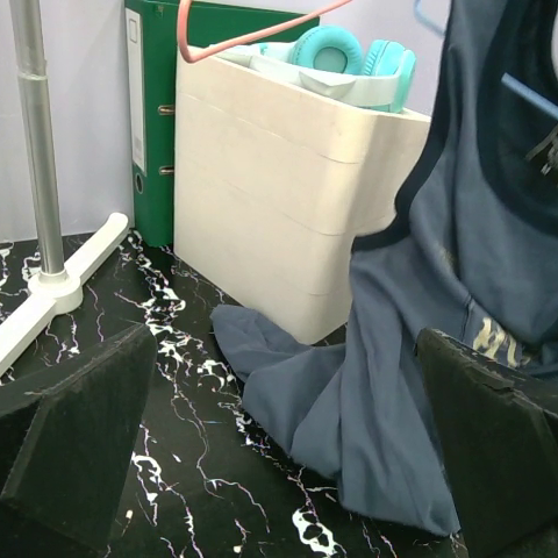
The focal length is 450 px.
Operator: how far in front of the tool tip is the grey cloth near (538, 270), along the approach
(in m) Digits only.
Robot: 0.149
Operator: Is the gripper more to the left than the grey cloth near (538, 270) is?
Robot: yes
